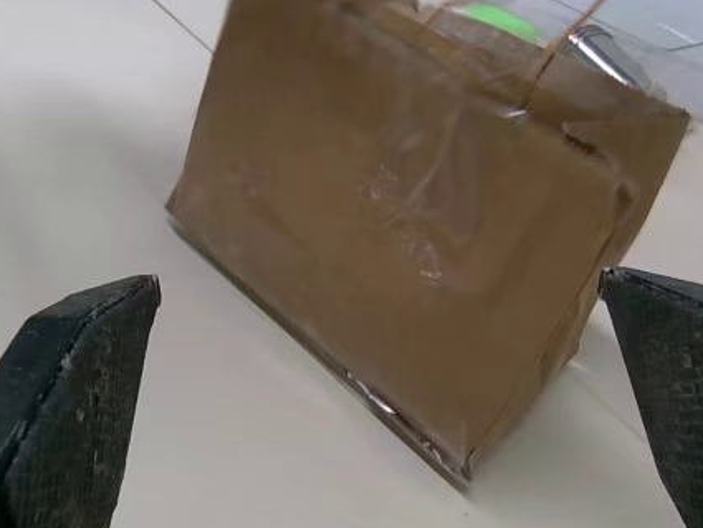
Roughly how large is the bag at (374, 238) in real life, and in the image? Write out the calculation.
Physical size ≈ 15.6 cm
Endpoints: (319, 357), (477, 21)
Size in the image = √((477 − 319)² + (357 − 21)²) = 371 px
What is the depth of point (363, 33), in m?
0.249
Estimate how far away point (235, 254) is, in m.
0.316
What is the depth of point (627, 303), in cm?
9.4
